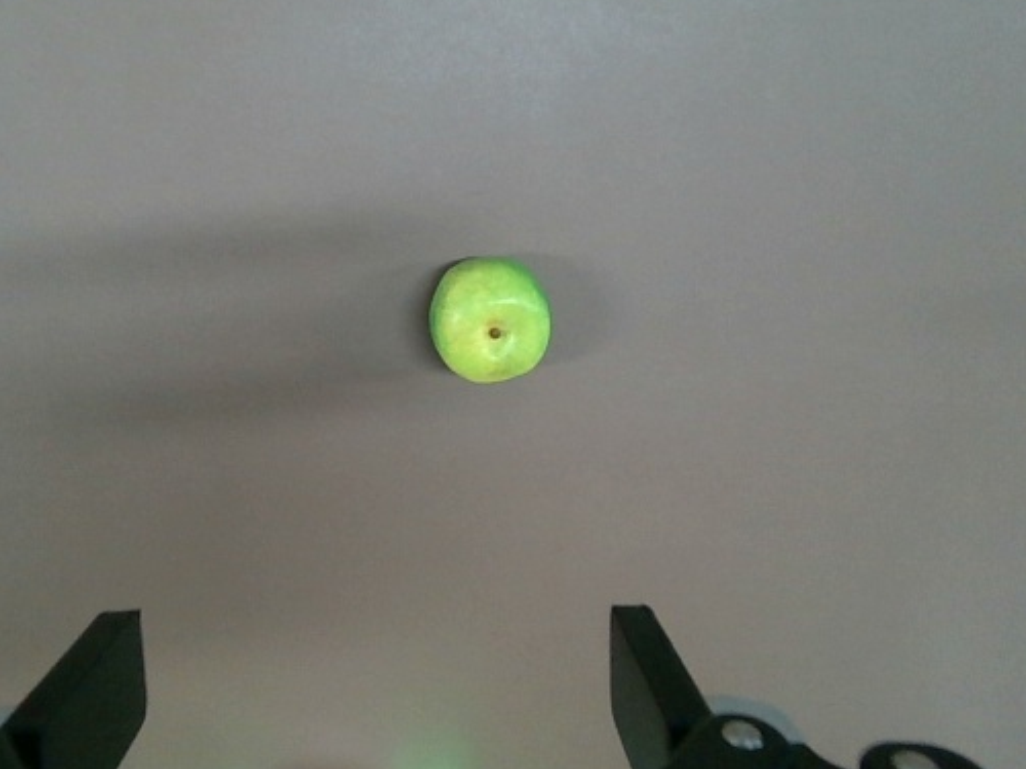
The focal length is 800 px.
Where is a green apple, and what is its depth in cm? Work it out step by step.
Position in the image: (491, 320)
Opposite edges: (490, 257), (490, 382)
Apparent span = 382 − 257 = 125 px
Physical span ≈ 8.1 cm
Distance from the camera = focal length × physical span / apparent span = 800 × 8.1 / 125 = 51.8 cm
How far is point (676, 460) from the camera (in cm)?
59.9
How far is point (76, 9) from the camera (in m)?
0.493
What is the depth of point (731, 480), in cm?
60.5
